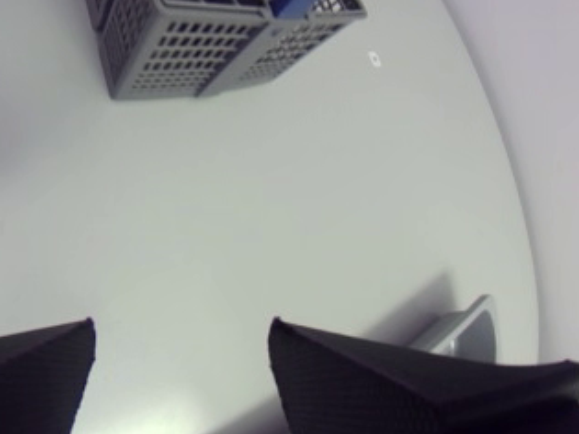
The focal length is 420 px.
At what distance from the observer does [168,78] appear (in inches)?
10.01

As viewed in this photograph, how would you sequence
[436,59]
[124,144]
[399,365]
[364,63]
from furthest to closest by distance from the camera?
[436,59] > [364,63] > [124,144] > [399,365]

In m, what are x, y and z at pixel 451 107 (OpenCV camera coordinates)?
(0.221, -0.141, 0.516)

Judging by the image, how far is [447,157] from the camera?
48.7cm

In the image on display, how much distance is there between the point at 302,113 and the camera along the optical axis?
36.2 cm

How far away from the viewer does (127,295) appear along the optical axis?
253 millimetres

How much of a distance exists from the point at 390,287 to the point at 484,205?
23.0cm

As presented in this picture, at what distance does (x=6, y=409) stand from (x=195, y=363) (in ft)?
0.741

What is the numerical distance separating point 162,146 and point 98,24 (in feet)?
0.334

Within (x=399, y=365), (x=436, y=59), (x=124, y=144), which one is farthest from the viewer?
(x=436, y=59)

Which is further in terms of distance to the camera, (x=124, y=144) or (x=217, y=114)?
(x=217, y=114)

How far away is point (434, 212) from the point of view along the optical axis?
451mm

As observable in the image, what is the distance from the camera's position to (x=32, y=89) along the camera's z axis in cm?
23.5

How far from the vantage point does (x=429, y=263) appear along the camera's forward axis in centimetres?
43.2

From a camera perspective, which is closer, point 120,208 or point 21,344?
point 21,344

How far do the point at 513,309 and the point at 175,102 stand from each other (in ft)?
1.767

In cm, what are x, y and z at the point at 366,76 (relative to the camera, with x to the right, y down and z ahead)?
(8.7, -14.7, 42.4)

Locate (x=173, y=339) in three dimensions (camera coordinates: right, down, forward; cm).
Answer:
(-7.6, 8.3, 26.6)

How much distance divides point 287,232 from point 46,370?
262 mm

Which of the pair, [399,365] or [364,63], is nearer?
[399,365]

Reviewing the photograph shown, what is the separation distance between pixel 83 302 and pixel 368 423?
0.725 ft

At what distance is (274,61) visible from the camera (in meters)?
0.281

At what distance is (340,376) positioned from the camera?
79mm
